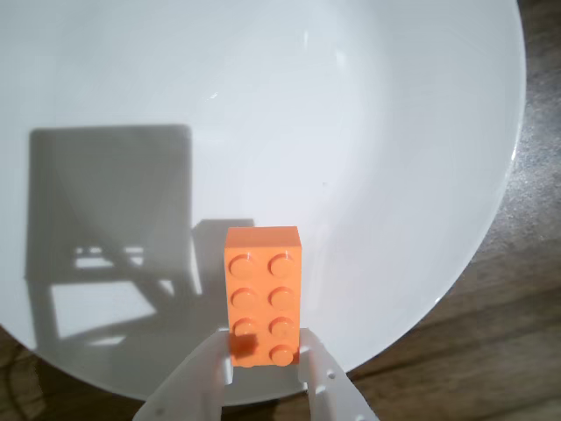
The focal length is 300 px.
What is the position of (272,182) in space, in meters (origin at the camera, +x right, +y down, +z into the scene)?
(0.006, -0.018, 0.115)

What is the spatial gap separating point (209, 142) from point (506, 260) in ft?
0.39

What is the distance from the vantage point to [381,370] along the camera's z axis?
0.12 meters

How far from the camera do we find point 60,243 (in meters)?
0.11

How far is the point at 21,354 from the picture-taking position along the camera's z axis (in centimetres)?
13.7

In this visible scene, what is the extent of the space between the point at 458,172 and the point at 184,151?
0.09 meters

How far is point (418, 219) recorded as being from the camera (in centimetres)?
9.7

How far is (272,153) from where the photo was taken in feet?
0.38

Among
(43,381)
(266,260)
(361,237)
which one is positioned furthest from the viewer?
(43,381)

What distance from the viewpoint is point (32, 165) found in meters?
0.11

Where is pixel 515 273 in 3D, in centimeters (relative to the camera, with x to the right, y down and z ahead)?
(9.5, 1.6, 11.0)

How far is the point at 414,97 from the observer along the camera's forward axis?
0.10 meters

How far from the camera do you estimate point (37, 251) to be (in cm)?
10.9

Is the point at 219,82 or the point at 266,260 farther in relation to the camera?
the point at 219,82

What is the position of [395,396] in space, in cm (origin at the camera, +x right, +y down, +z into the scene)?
(5.4, 6.4, 11.8)

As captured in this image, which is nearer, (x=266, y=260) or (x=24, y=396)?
(x=266, y=260)

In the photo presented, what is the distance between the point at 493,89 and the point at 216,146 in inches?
3.59

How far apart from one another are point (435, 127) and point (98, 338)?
13.2 cm

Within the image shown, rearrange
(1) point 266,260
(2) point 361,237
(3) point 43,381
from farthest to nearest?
(3) point 43,381 > (2) point 361,237 > (1) point 266,260

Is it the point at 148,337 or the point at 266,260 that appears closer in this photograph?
the point at 266,260

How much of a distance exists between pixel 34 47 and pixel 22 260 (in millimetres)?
81

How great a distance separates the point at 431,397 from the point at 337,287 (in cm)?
6.2

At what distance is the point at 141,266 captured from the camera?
0.11 meters
